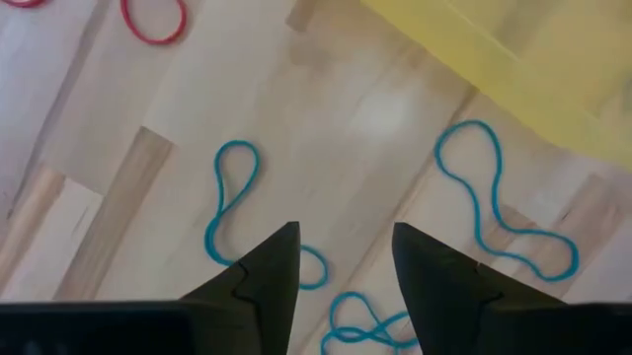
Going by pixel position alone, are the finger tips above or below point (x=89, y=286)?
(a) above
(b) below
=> a
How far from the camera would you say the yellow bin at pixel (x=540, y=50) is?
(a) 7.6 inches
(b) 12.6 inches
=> a
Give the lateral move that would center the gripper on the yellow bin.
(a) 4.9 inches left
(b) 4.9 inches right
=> b
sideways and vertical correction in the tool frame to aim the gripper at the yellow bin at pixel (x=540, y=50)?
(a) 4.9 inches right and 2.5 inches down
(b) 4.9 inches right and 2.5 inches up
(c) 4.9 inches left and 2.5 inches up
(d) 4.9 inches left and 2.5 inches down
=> b
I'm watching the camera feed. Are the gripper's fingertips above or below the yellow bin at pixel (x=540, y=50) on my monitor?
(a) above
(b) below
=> b
